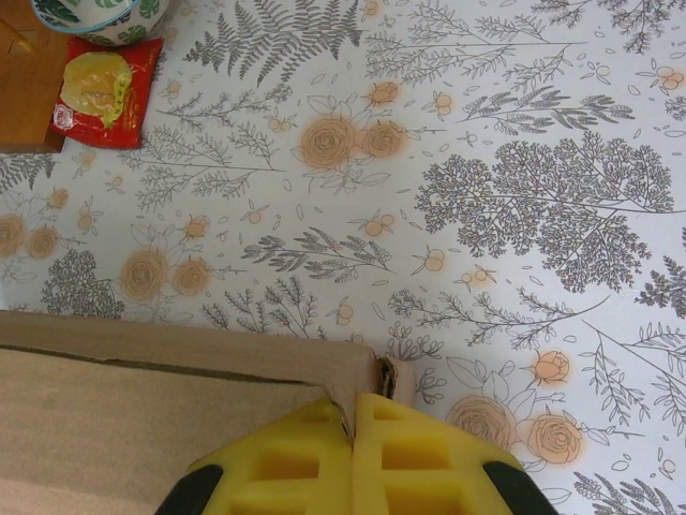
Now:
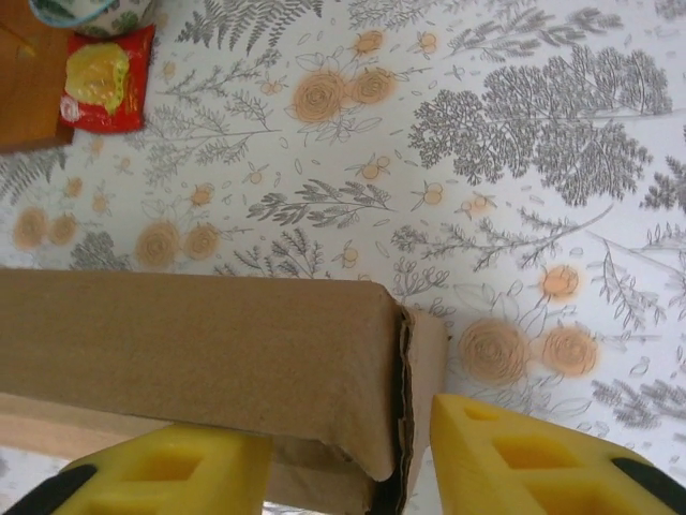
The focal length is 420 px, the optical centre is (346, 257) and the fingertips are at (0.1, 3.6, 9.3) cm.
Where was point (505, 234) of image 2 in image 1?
[502, 312]
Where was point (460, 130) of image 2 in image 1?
[467, 198]
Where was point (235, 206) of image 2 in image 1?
[230, 244]
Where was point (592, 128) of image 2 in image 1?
[596, 216]
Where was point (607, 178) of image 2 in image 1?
[606, 269]
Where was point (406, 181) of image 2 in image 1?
[409, 244]
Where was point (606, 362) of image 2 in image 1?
[589, 454]
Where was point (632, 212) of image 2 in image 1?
[627, 307]
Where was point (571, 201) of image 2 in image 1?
[570, 287]
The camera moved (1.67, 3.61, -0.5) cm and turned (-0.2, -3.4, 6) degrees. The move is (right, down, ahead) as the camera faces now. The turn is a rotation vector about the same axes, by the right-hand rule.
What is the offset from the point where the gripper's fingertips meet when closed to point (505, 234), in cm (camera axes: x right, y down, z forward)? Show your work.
Match in image 1: (502, 312)
Lens distortion: small
Corrected for the turn = (502, 312) rotated by (0.2, 3.4, -6) degrees = (536, 294)
Parallax in y = 294 - 234 = 60 px
Pixels from centre = 294 - 257 = 37 px
Depth = (focal length * move down - pixels from centre * move ahead) / parallax = (420 * 3.61 - 37 * (-0.5)) / 60 = (1516.2 - (-18.5)) / 60 = 1534.7 / 60 = 25.6 cm
Right of the camera = (x - centre x) * depth / focal length = (505 - 346) * 25.6 / 420 = 9.7 cm
Down from the camera = (y - centre y) * depth / focal length = (234 - 257) * 25.6 / 420 = -1.4 cm
Offset = (right, down, depth) - fingertips = (9.7, -1.4, 25.6) - (0.1, 3.6, 9.3) = (9.6, -5.0, 16.3) cm
If I closed now, would that point be between the fingertips? no
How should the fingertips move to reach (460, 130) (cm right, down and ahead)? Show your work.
Match in image 1: (467, 198)
Lens distortion: small
Corrected for the turn = (467, 198) rotated by (0.2, 3.4, -6) degrees = (487, 182)
Parallax in y = 182 - 130 = 52 px
Pixels from centre = 182 - 257 = -75 px
Depth = (focal length * move down - pixels from centre * move ahead) / parallax = (420 * 3.61 - (-75) * (-0.5)) / 52 = (1516.2 - 37.5) / 52 = 1478.7 / 52 = 28.4 cm
Right of the camera = (x - centre x) * depth / focal length = (460 - 346) * 28.4 / 420 = 7.7 cm
Down from the camera = (y - centre y) * depth / focal length = (130 - 257) * 28.4 / 420 = -8.6 cm
Offset = (right, down, depth) - fingertips = (7.7, -8.6, 28.4) - (0.1, 3.6, 9.3) = (7.6, -12.2, 19.1) cm
If I closed now, would that point be between the fingertips? no
